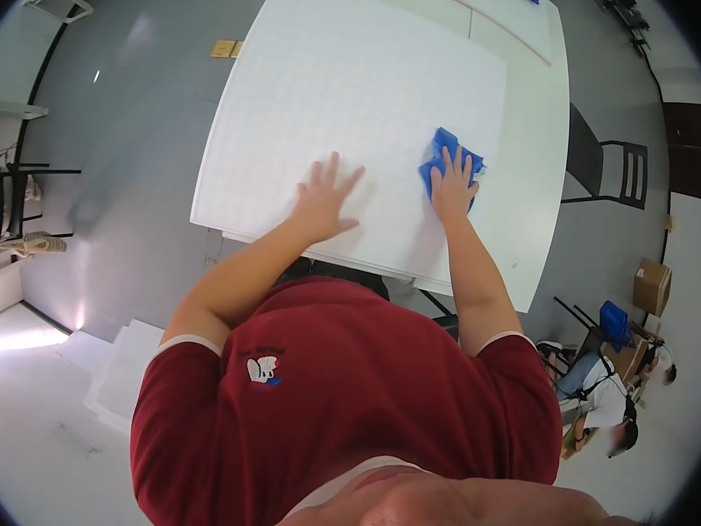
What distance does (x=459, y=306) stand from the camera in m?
0.386

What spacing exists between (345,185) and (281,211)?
0.133 m

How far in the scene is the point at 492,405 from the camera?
178mm

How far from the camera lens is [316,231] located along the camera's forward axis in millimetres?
392

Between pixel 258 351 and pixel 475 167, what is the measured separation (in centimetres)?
50.6

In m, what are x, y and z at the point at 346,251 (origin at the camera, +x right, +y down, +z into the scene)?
(-0.008, -0.021, 0.521)

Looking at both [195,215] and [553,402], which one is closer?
[553,402]

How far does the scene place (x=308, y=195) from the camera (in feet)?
1.350

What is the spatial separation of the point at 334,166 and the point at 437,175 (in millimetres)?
195

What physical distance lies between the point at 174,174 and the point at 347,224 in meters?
0.926

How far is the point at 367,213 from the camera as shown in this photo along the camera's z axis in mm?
507

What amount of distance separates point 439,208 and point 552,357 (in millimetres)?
1822

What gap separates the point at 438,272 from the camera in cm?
55.5

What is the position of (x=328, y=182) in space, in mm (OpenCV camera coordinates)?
(-34, -130, 421)

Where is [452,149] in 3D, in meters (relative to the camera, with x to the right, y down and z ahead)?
(0.202, -0.220, 0.469)

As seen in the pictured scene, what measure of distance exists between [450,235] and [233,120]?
0.449 meters

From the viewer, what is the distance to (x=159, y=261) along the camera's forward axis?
1029 millimetres

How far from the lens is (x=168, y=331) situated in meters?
0.236

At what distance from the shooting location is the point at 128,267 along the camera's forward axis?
98.1 cm
